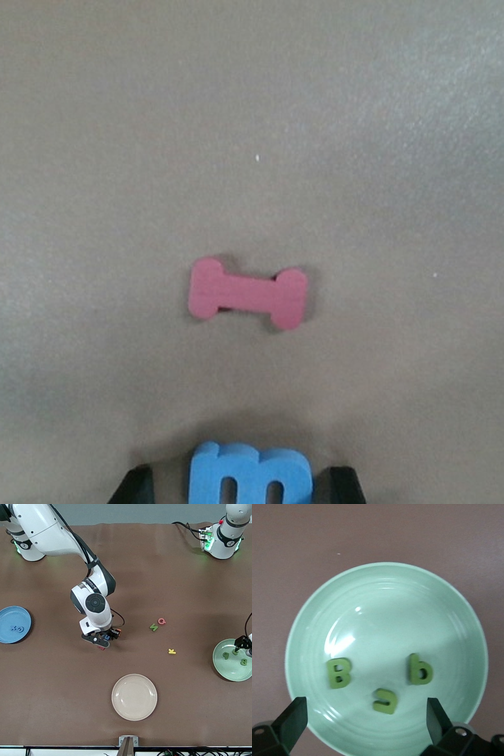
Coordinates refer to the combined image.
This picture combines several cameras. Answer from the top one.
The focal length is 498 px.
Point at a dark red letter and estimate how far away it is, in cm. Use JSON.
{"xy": [246, 293], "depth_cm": 13.8}
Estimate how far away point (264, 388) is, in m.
0.150
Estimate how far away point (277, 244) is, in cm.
14.5
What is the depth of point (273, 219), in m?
0.144
